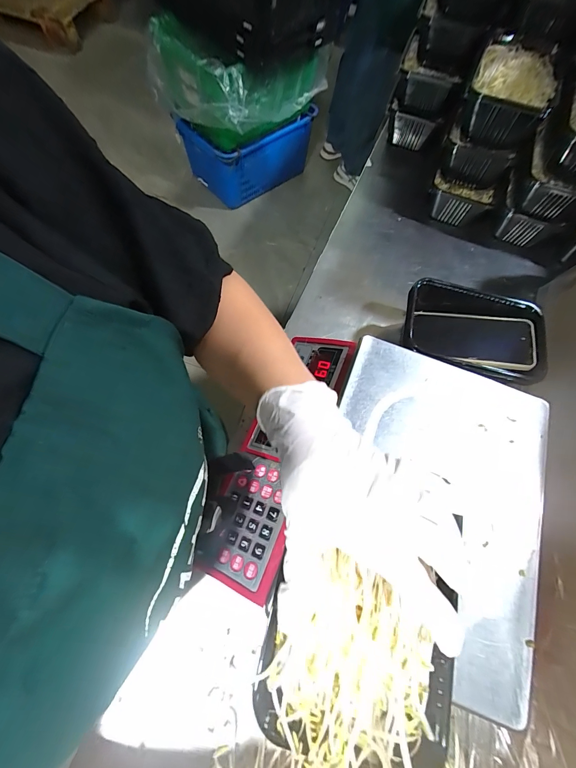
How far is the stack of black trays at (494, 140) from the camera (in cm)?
52.5
